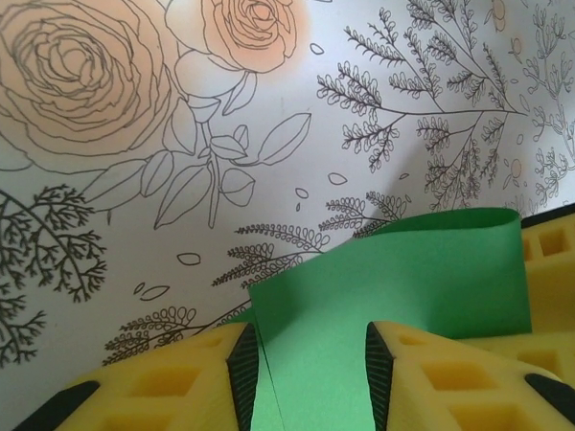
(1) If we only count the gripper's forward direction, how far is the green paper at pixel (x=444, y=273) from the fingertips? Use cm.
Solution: 2.0 cm
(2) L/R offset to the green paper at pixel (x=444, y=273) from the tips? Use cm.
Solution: right 3.9 cm
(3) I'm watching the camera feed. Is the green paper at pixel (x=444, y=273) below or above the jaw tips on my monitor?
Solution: above
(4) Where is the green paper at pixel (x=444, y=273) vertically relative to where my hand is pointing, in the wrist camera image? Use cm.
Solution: up 0.5 cm
